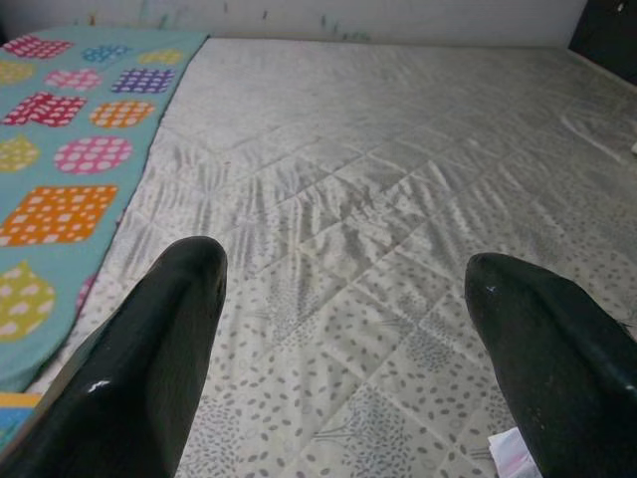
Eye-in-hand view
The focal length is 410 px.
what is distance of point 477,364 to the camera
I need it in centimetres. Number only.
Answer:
43.1
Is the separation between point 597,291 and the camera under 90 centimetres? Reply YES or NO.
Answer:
YES
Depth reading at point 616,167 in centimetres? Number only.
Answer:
78.2
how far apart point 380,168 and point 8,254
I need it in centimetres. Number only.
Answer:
56.6
